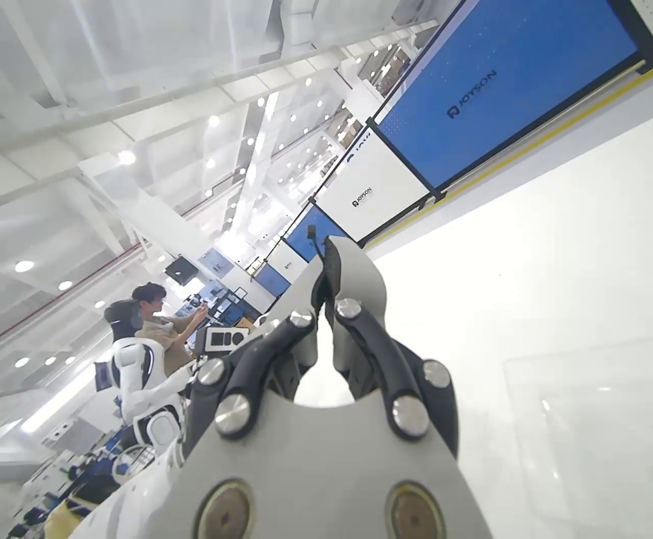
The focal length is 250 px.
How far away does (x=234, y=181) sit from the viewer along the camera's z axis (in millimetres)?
6291

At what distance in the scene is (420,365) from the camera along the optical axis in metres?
0.073

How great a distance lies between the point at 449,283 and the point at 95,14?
16.974 feet

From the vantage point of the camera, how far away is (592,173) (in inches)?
12.14

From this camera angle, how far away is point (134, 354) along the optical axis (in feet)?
4.578

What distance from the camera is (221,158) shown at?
5478 mm

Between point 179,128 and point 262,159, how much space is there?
2.339 m

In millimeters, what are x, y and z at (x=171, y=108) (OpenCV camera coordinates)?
(-2828, -2636, 4031)

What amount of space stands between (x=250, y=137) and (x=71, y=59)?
3.141m

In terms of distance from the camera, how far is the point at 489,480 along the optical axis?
0.176m

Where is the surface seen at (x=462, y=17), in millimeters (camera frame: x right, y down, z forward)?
(862, -1569, 1497)

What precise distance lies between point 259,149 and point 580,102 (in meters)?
5.967

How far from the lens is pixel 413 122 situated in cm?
199.0

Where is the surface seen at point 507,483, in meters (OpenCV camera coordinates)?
(0.130, 0.166, 0.167)

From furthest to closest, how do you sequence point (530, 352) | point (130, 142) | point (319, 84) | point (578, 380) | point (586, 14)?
point (319, 84), point (130, 142), point (586, 14), point (530, 352), point (578, 380)

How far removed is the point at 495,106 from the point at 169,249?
190.11 inches

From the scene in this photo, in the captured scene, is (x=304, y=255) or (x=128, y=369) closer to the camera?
(x=128, y=369)

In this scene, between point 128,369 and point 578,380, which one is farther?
point 128,369

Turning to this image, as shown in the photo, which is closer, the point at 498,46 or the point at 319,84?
the point at 498,46

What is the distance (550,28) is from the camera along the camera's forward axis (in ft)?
4.405

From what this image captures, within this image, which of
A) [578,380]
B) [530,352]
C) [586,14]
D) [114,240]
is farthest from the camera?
[114,240]

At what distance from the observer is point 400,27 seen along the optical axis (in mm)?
6359

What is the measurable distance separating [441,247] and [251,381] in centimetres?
49.0
